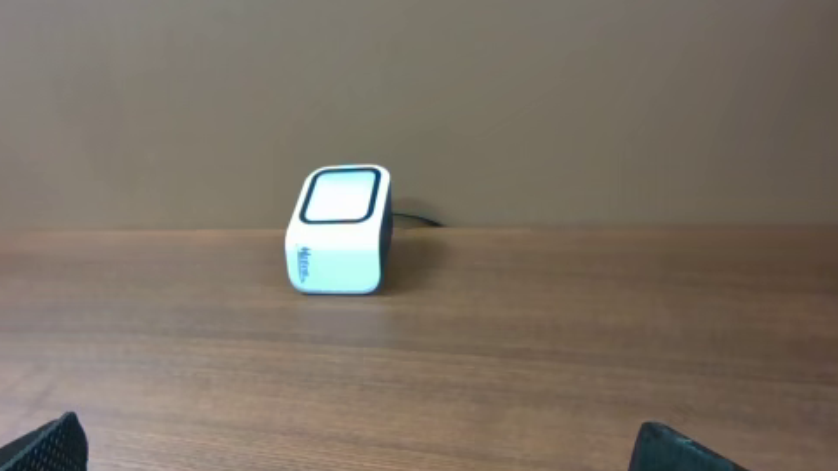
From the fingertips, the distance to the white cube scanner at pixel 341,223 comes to 17 inches.
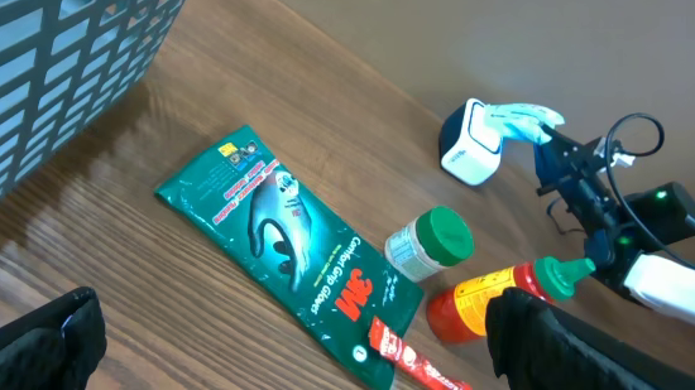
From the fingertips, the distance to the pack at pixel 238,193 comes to 13 inches.
